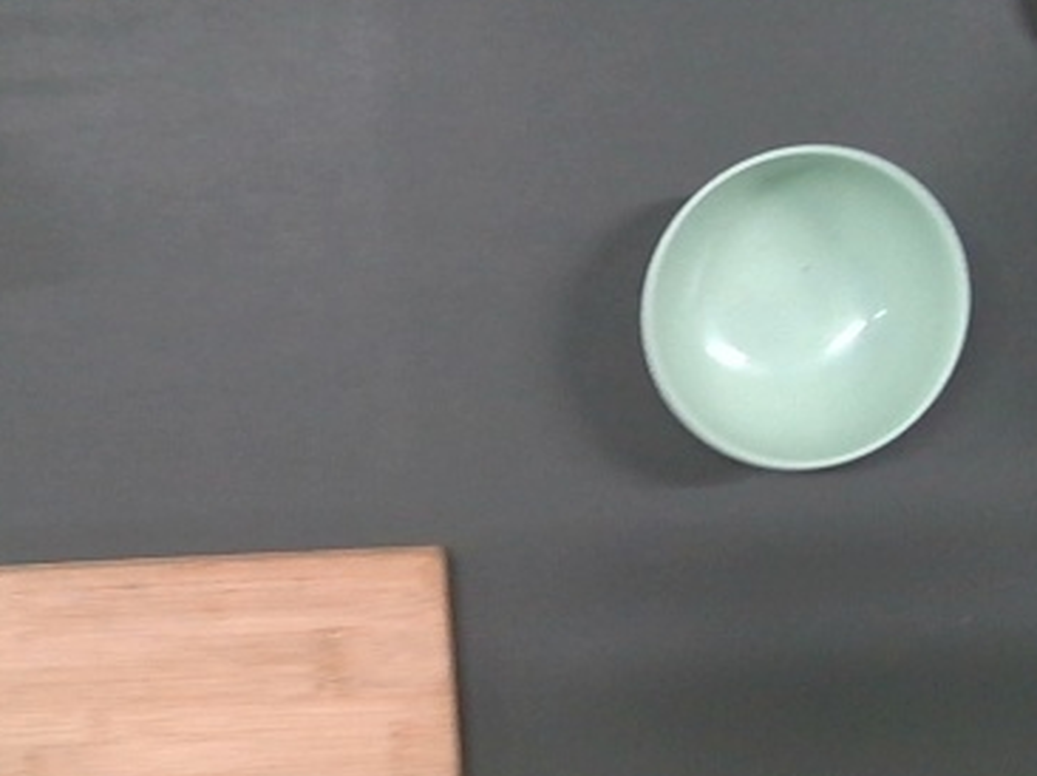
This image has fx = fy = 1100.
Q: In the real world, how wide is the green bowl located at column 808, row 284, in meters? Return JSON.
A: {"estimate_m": 0.136}
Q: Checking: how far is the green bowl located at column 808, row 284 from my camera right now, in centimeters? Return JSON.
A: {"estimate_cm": 50.3}
